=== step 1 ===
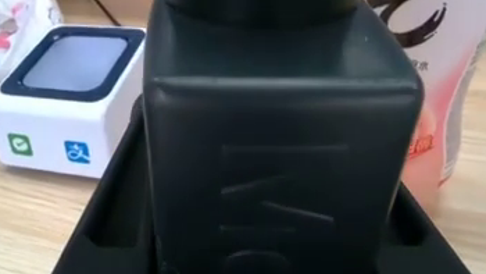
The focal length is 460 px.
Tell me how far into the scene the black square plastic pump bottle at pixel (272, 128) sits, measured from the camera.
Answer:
2.3 inches.
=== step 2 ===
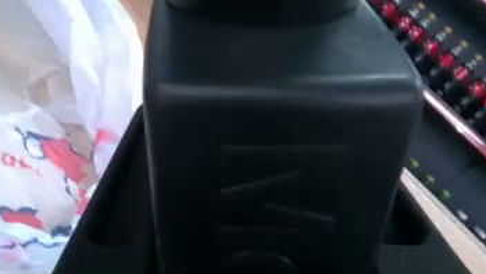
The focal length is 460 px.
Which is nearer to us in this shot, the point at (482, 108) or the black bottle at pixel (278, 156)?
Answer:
The black bottle at pixel (278, 156).
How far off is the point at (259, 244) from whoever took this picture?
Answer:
2.6 inches.
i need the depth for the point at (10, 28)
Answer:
14.8 inches.
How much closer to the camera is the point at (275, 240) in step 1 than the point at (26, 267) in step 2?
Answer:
5.8 inches.
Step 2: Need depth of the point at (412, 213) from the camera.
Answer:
3.6 inches.
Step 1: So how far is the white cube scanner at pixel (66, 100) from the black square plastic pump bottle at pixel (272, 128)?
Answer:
10.5 inches.
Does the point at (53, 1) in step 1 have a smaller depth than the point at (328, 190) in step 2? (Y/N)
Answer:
N.
